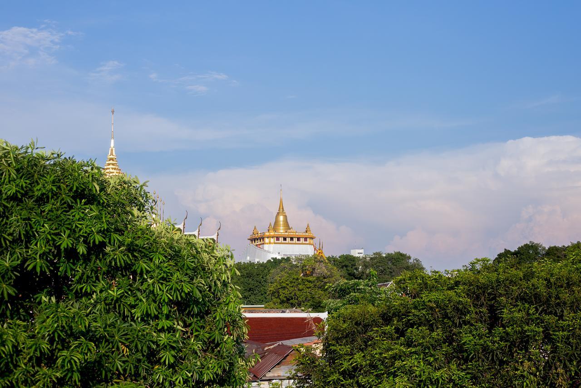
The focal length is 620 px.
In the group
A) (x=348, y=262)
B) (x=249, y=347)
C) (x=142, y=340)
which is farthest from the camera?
(x=348, y=262)

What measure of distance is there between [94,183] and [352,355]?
29.4ft

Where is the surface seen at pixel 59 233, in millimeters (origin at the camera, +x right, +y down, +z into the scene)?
(-3993, 682, 10680)

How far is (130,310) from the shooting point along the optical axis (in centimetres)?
1121

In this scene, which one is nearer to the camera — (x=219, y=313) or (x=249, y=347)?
(x=219, y=313)

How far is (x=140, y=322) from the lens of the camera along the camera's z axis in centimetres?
1121

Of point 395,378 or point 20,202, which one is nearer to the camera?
point 20,202

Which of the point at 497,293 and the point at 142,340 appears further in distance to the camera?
the point at 497,293

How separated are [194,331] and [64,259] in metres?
2.87

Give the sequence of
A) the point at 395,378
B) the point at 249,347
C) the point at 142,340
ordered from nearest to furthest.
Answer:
the point at 142,340, the point at 395,378, the point at 249,347

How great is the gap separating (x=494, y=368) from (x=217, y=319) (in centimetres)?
692

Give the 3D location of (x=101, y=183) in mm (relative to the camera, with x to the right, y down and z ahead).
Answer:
(-3720, -205, 12172)

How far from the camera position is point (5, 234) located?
10352mm

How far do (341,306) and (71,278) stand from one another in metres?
14.4

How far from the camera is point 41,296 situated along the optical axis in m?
11.0

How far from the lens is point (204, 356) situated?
1215 centimetres

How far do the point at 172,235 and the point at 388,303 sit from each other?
7583 millimetres

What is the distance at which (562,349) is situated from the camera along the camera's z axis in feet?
46.8

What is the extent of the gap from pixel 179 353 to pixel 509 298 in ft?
27.6

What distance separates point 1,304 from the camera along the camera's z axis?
10539mm

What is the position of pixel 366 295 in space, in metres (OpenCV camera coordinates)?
(2.95, 3.92, 23.97)

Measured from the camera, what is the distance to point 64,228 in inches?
419

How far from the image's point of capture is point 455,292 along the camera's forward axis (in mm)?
15938
